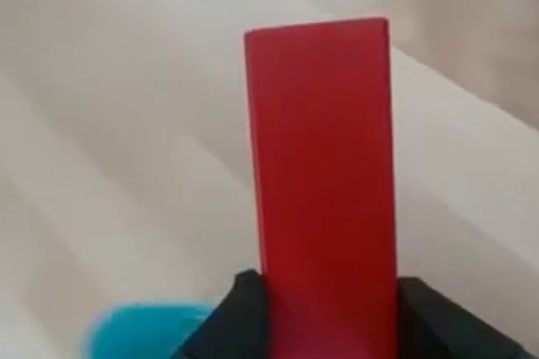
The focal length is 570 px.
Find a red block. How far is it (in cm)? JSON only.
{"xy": [321, 116], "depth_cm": 9.5}
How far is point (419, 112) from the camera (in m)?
0.254
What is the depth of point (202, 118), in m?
0.301
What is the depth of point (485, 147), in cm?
24.0
